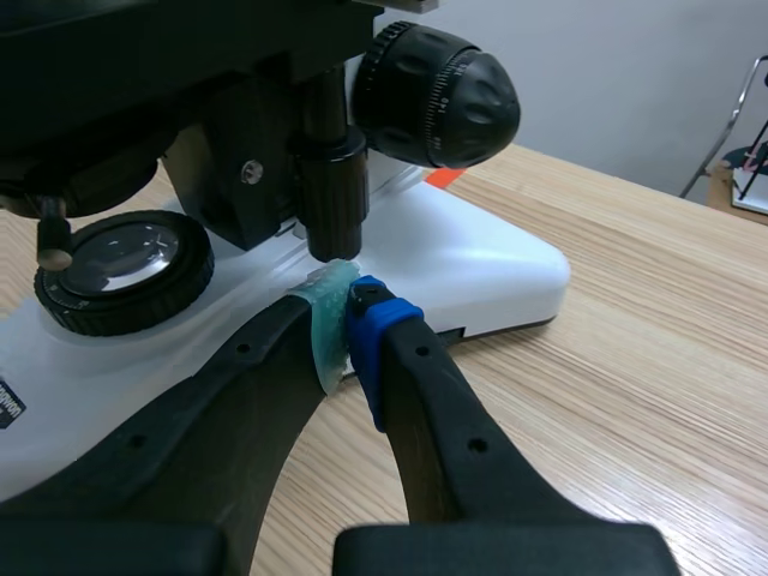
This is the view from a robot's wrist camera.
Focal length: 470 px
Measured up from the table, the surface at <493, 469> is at 14.5 centimeters.
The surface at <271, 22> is 17.4 centimeters above the table.
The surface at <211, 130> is 13.3 centimeters above the table.
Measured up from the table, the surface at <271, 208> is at 8.8 centimeters.
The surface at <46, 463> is 4.8 centimeters above the table.
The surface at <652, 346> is 0.0 centimeters above the table.
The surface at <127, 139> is 14.8 centimeters above the table.
